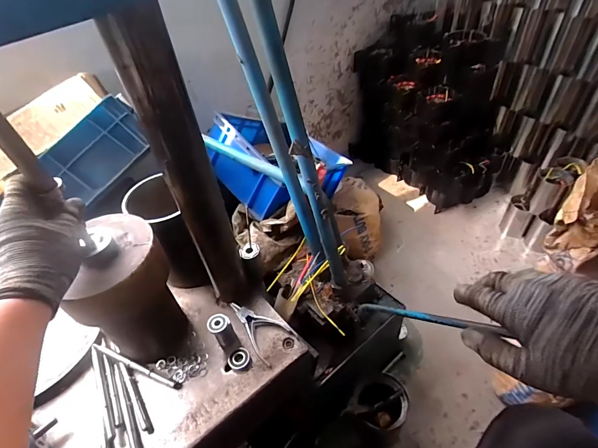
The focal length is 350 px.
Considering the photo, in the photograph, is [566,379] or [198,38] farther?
[198,38]

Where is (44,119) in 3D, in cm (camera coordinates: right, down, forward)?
(-48.2, -19.9, 66.8)

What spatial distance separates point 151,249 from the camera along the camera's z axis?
1.542ft

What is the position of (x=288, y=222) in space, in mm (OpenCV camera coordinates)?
(-24, -4, 828)

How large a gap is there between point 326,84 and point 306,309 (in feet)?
3.178

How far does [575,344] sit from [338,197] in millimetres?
917

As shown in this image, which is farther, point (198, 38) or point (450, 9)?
point (450, 9)

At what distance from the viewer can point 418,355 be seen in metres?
1.021

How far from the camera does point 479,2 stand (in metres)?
1.244

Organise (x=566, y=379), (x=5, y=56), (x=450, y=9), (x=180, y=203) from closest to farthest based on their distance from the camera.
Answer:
(x=566, y=379)
(x=180, y=203)
(x=5, y=56)
(x=450, y=9)

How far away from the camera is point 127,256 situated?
18.33 inches

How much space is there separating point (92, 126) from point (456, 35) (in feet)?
3.988

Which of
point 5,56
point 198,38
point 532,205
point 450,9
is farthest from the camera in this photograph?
point 450,9

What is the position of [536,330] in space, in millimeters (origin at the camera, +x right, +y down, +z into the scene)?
(193, 87, 288)

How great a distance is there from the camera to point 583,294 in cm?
28.4

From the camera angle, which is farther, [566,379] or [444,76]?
[444,76]

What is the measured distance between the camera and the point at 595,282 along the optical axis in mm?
295

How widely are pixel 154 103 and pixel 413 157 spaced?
4.002 ft

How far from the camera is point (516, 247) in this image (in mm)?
1216

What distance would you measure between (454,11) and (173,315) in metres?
1.438

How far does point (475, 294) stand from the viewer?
34.0cm

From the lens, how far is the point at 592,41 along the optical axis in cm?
106.7

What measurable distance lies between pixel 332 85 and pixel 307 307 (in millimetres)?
995
